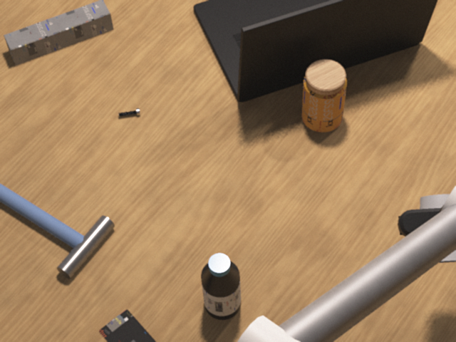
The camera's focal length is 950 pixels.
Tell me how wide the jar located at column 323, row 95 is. roughly 0.07 m
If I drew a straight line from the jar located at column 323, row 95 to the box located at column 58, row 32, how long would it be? About 0.50 m apart.
